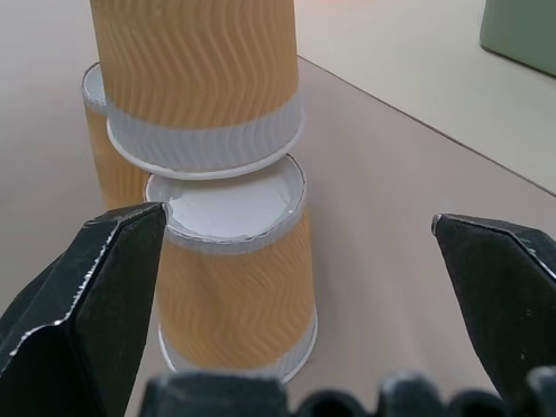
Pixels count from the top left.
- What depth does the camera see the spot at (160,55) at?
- 4.9 inches
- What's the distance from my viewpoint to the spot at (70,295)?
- 2.4 inches
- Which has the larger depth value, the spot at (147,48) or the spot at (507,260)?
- The spot at (147,48)
